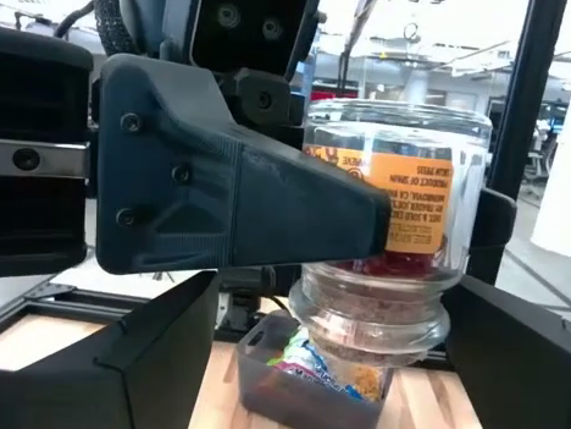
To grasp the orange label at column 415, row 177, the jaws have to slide right.
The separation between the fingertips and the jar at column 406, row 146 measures 2 in.
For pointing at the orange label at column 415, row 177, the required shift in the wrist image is up.
